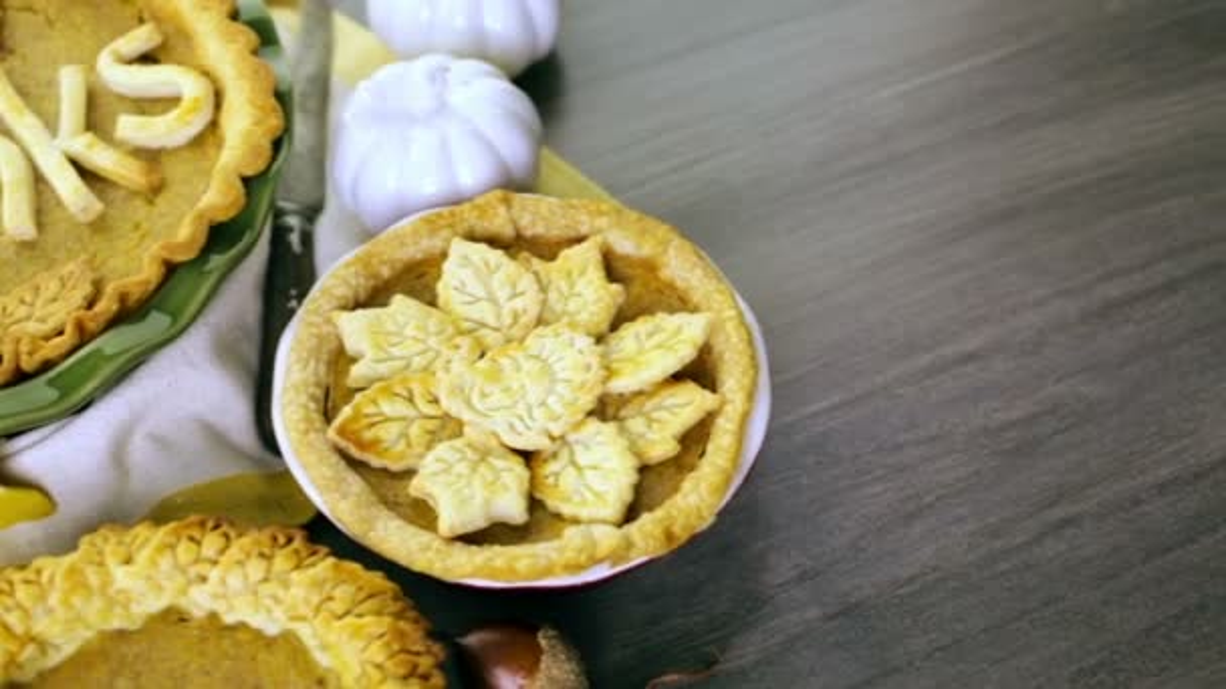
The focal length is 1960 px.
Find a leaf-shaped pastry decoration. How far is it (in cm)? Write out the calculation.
Location: (529, 387)
Edges: (446, 409), (601, 367)
Size in the image = √((601 − 446)² + (409 − 367)²) = 161 px
Physical size ≈ 5.2 cm
Distance from the camera = focal length × physical size / size in the image = 1960 × 5.2 / 161 = 63.3 cm
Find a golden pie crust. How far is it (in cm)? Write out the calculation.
Location: (545, 534)
Edges: (279, 409), (755, 365)
Size in the image = √((755 − 279)² + (409 − 365)²) = 478 px
Physical size ≈ 15.7 cm
Distance from the camera = focal length × physical size / size in the image = 1960 × 15.7 / 478 = 64.4 cm
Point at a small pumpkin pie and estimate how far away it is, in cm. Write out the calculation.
Location: (521, 389)
Edges: (279, 401), (755, 373)
Size in the image = √((755 − 279)² + (401 − 373)²) = 477 px
Physical size ≈ 15.6 cm
Distance from the camera = focal length × physical size / size in the image = 1960 × 15.6 / 477 = 64.1 cm
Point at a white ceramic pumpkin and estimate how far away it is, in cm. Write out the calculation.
Location: (432, 138)
Edges: (333, 166), (535, 109)
Size in the image = √((535 − 333)² + (166 − 109)²) = 210 px
Physical size ≈ 7.6 cm
Distance from the camera = focal length × physical size / size in the image = 1960 × 7.6 / 210 = 70.9 cm
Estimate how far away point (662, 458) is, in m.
0.64
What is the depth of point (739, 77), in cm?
83.1
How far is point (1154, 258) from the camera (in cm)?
74.8
